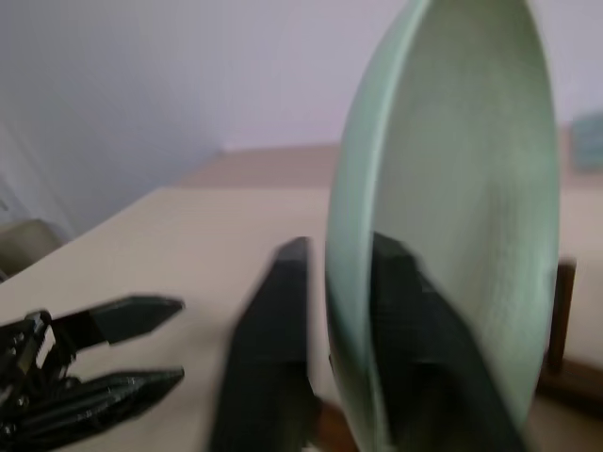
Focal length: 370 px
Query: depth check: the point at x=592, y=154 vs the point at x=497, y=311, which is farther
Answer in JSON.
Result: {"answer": "point at x=592, y=154"}
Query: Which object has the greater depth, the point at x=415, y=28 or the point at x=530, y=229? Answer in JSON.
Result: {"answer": "point at x=530, y=229"}
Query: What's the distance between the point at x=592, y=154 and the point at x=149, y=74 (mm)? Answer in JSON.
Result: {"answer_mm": 820}
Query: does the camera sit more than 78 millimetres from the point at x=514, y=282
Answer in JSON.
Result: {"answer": true}
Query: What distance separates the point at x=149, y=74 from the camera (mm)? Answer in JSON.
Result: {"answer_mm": 826}
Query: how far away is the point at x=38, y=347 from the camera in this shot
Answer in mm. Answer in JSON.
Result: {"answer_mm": 202}
